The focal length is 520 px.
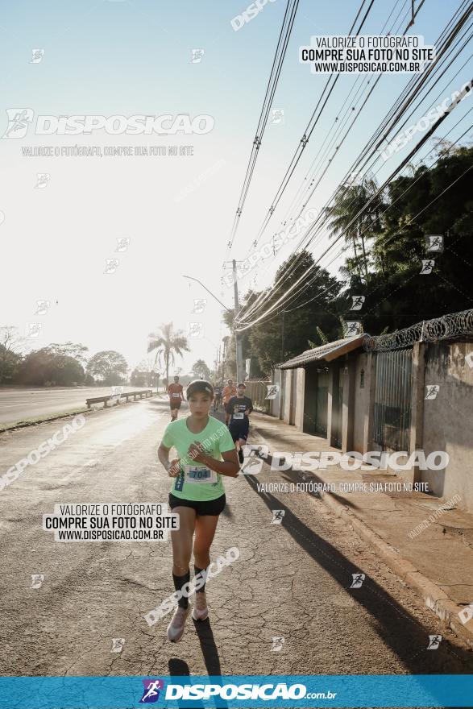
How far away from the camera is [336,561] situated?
5.77 m

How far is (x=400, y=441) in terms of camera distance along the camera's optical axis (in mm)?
10883

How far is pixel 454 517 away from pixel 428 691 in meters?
4.72

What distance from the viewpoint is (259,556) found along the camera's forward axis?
576cm

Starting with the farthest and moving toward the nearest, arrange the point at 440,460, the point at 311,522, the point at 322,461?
1. the point at 322,461
2. the point at 440,460
3. the point at 311,522

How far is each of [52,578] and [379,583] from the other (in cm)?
314

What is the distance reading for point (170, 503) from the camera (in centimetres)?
412

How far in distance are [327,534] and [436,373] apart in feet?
12.7

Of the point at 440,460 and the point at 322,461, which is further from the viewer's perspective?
the point at 322,461

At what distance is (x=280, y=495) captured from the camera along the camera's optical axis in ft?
30.4

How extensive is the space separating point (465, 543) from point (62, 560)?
4.71 m

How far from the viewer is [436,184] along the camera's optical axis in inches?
1008

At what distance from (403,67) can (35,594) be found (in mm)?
8445

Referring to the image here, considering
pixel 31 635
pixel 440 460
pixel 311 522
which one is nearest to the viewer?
pixel 31 635

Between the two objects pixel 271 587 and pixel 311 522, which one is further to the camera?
pixel 311 522

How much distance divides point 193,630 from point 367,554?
2.85 meters

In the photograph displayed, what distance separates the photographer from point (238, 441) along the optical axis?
11820 mm

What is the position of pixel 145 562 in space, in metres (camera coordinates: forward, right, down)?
(5.38, -0.94, 2.16)

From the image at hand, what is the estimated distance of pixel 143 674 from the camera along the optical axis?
3303 mm

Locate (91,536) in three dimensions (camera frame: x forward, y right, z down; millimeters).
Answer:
(6238, -1745, 2187)

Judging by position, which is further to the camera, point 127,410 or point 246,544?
point 127,410

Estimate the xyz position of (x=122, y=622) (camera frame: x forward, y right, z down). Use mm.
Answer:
(3969, -876, 2051)

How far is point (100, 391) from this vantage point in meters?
63.2
